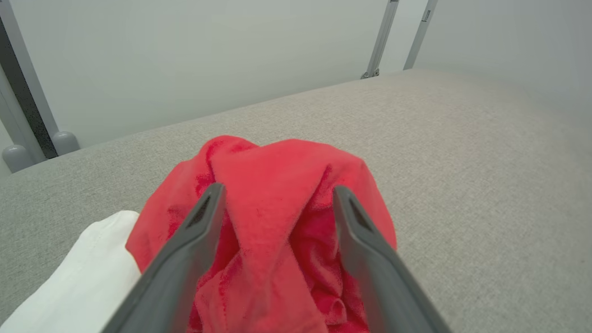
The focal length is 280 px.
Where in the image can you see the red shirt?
(272,214)

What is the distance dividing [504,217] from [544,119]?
1.275 feet

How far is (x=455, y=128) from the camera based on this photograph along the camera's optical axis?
42.9 centimetres

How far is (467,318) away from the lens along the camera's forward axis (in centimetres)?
19.1

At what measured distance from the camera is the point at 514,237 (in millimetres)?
263

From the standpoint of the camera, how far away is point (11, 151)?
0.447 meters

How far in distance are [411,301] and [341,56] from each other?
3.180ft

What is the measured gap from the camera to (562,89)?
69.3 cm

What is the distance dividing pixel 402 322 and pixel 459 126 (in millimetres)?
449

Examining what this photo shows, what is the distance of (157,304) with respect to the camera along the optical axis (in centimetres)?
6.0

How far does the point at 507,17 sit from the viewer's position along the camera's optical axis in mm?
734

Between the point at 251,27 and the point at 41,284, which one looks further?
the point at 251,27

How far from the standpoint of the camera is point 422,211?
270 mm

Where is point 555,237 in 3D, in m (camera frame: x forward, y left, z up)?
(0.273, -0.261, -0.071)

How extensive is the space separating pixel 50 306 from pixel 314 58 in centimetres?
84.3

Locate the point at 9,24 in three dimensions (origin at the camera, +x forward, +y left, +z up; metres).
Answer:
(0.373, 0.431, 0.215)

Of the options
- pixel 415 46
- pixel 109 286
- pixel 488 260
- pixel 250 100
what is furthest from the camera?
pixel 415 46

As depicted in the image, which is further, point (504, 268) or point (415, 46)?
point (415, 46)
